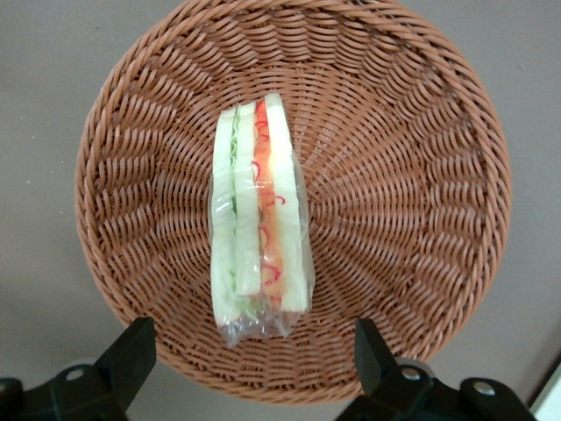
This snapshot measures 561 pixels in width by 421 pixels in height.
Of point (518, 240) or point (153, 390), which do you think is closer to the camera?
point (518, 240)

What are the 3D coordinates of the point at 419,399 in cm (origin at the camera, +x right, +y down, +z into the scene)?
(3.8, 5.1, 9.3)

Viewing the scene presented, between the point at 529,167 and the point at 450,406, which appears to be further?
the point at 529,167

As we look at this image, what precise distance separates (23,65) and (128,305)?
207 millimetres

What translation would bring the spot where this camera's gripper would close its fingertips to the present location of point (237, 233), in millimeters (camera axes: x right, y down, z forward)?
(-12, -43, 15)

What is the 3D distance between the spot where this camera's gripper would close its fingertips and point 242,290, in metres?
0.017

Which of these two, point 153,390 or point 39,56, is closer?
point 39,56

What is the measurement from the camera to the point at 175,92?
24.3 centimetres

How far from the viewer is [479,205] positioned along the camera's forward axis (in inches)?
8.99

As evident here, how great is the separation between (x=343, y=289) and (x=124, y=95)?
218 mm

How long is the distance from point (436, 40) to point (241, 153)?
0.133 metres

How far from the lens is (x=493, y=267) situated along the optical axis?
0.228 meters

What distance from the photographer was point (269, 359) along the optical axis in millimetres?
280

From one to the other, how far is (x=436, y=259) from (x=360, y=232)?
0.060m

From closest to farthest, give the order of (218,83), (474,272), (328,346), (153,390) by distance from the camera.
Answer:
(474,272) → (218,83) → (328,346) → (153,390)

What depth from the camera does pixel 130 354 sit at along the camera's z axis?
0.124 metres

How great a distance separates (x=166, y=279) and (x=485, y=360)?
0.293m

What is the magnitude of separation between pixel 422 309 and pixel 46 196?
0.322m

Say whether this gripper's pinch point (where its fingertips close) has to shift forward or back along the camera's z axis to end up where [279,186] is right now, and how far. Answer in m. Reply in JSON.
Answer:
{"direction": "forward", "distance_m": 0.023}

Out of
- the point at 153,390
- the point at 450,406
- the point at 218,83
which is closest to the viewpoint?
the point at 450,406

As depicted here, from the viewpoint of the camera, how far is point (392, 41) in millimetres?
207

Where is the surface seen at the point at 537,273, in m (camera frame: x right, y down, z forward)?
(0.217, 0.049, 0.287)

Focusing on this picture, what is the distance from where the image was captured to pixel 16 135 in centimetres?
28.0

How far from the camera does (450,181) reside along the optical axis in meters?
0.246

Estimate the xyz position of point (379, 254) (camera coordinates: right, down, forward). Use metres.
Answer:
(0.078, 0.032, 0.275)

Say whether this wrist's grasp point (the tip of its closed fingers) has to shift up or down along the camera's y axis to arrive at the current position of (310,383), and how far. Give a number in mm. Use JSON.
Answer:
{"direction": "down", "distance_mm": 79}

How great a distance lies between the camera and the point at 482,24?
24.8cm
